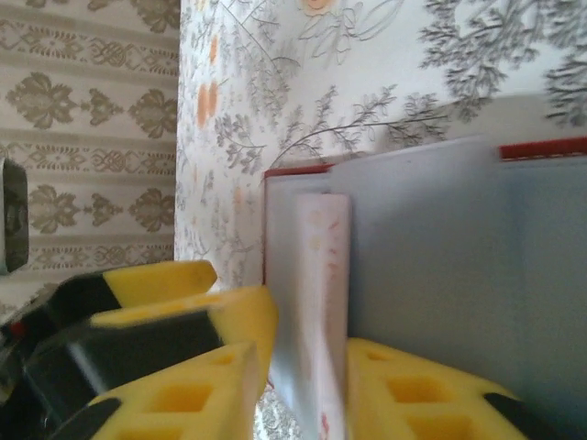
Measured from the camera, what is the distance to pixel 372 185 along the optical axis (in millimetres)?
95

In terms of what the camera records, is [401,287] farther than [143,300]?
No

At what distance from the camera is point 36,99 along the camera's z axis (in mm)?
443

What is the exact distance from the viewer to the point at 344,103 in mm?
124

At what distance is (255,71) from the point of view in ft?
0.67

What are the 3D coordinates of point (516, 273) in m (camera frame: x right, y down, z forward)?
(0.041, 0.010, 0.066)

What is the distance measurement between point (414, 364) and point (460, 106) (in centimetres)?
5.9

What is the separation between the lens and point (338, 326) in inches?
3.72

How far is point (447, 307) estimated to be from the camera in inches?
3.05

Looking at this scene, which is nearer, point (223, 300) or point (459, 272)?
point (459, 272)

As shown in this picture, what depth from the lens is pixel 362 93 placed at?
0.378ft

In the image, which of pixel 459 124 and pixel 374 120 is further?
pixel 374 120

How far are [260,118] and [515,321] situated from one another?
0.531 feet

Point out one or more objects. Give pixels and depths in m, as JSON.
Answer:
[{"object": "thin pale pinkish credit card", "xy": [321, 292], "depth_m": 0.097}]

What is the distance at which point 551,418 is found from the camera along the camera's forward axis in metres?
0.06

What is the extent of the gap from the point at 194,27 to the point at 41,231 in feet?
1.13

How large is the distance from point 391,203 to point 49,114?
51.4 centimetres

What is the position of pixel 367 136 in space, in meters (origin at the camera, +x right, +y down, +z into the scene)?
(0.023, -0.027, 0.114)
